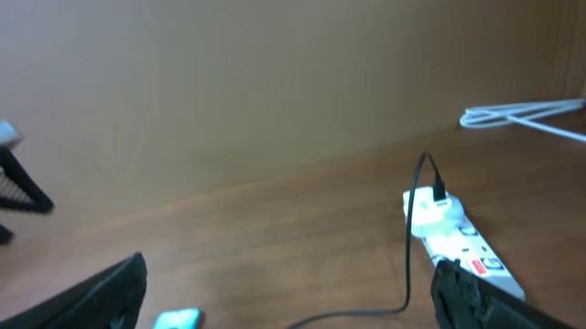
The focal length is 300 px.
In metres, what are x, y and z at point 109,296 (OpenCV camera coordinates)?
(-0.046, 0.034, 0.075)

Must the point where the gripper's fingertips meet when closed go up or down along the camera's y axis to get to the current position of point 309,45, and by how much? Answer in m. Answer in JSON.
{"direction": "up", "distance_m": 0.262}

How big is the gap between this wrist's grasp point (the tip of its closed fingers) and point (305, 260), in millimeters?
369

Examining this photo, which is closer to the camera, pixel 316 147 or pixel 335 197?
pixel 335 197

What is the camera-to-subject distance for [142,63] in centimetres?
58.1

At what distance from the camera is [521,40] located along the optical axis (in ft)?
1.85

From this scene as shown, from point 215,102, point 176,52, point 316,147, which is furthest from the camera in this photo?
point 316,147

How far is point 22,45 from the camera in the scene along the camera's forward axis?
22.21 inches

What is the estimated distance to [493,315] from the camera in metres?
0.07

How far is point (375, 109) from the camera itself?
0.63 metres

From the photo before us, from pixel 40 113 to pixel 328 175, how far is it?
630 mm

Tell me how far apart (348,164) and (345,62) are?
0.21 meters

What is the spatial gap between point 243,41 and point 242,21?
3.5 cm

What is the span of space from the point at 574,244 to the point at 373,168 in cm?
31.9

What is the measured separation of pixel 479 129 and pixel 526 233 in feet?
0.98

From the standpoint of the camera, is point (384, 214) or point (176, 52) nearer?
point (384, 214)

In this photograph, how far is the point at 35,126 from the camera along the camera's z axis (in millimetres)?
645

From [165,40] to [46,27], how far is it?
0.717ft

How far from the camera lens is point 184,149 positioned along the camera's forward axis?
673mm

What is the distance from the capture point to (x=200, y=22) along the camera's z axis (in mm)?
546

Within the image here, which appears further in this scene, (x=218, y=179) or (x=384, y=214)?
(x=218, y=179)

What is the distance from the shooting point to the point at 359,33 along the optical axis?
0.56 metres

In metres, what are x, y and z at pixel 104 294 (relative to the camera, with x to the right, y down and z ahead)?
(-0.046, 0.033, 0.074)

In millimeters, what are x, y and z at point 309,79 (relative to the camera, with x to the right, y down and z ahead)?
(40, -171, 598)

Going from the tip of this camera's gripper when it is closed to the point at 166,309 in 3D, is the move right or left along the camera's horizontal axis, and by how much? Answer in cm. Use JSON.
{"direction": "left", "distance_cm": 18.6}

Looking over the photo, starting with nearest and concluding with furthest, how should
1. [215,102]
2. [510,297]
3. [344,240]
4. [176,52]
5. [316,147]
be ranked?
[510,297]
[344,240]
[176,52]
[215,102]
[316,147]

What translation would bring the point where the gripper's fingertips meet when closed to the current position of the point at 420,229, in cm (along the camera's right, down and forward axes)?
(16.8, 5.0, 28.5)
